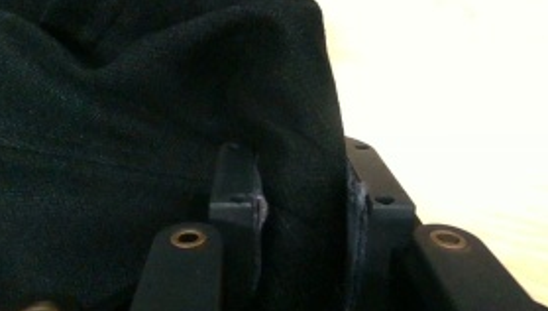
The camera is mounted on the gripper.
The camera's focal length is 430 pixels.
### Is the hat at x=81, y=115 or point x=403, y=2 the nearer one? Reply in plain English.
I'd say the hat at x=81, y=115.

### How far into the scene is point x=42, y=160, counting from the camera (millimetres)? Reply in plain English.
I'd estimate 150 mm.

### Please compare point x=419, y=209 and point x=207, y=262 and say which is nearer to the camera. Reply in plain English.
Point x=207, y=262, I think.

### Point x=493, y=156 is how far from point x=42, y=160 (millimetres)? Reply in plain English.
roughly 216 mm

